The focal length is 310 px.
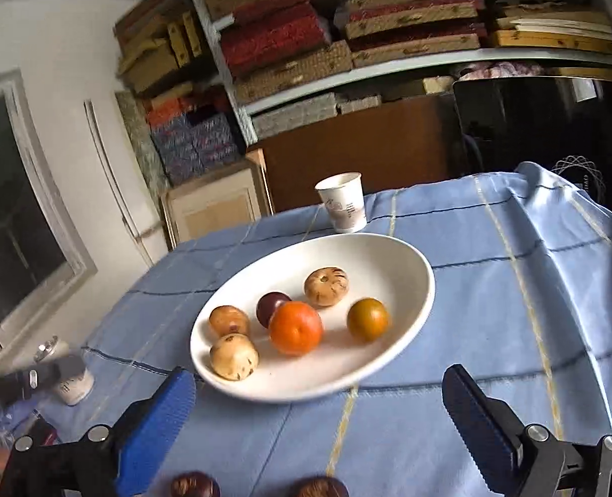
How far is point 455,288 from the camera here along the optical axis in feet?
0.952

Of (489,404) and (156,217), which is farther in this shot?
(156,217)

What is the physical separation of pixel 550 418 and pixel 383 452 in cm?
12.0

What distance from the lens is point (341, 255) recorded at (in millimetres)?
395

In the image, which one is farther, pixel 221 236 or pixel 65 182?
pixel 65 182

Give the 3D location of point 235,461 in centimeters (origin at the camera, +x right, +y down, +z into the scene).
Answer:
(-5.7, 16.1, 19.2)

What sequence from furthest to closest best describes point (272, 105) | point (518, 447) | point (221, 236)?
1. point (272, 105)
2. point (221, 236)
3. point (518, 447)

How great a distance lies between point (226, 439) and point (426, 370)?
17.4cm

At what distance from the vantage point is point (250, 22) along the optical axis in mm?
1045

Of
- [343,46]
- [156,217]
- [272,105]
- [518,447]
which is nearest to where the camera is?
[518,447]

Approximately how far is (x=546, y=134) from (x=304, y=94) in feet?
3.268

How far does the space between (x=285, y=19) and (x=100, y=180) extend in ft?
3.721

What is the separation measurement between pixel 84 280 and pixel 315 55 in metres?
1.419

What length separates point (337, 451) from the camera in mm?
180

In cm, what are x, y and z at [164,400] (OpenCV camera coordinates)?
(-4.6, 4.8, 8.3)

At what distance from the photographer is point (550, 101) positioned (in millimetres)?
791

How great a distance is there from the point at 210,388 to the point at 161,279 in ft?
1.259

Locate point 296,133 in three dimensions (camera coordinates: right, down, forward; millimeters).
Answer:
(-43, -508, 1292)

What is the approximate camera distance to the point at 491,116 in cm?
91.6

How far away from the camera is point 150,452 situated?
0.222 feet

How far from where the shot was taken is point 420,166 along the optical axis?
3.857 feet

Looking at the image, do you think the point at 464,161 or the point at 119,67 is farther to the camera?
the point at 119,67

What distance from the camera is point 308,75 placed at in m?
1.152
